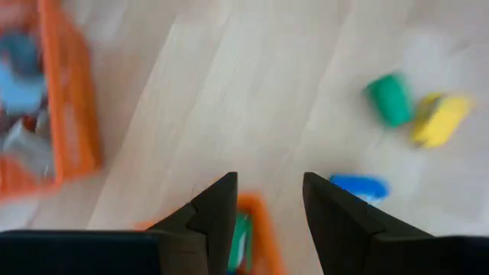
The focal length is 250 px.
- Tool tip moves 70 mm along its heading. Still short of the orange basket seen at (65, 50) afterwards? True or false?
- True
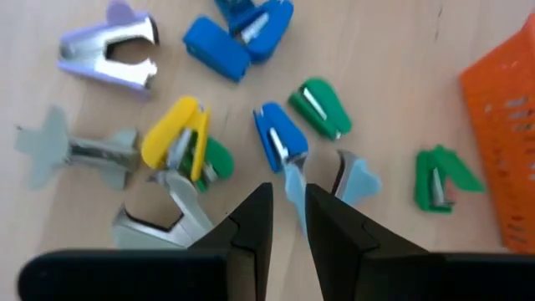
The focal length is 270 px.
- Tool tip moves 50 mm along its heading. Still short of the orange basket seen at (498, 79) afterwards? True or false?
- True
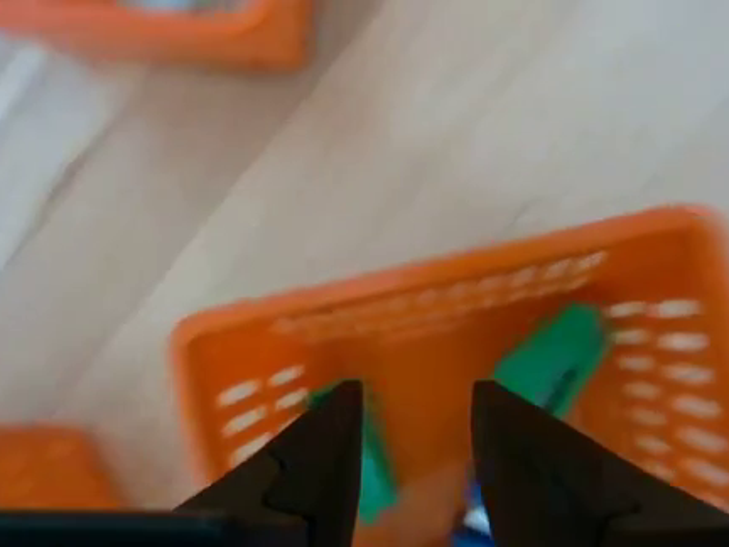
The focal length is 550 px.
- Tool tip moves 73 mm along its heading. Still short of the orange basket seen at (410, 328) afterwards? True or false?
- False
